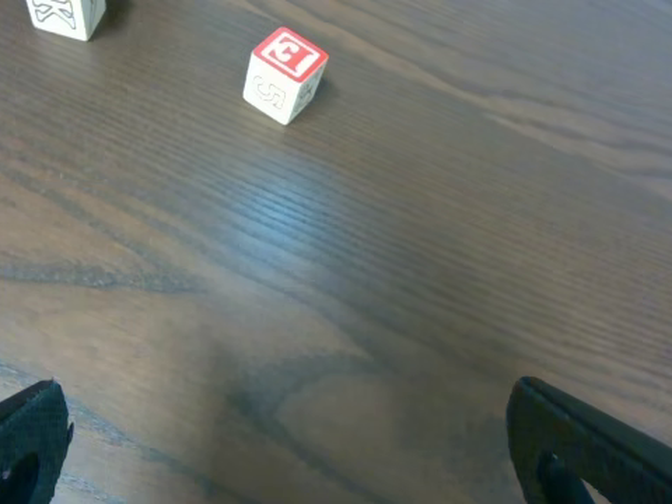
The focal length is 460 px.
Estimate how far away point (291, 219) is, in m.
0.218
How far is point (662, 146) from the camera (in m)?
0.307
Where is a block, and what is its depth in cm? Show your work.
Pixel: (289, 60)
Edge pixels: (260, 110), (305, 39)
Apparent size = sqrt((305 - 260)**2 + (110 - 39)**2) = 84 px
Physical size ~ 4.1 cm
Depth = focal length * physical size / apparent size = 460 * 4.1 / 84 = 22.5 cm
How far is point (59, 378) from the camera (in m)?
0.167
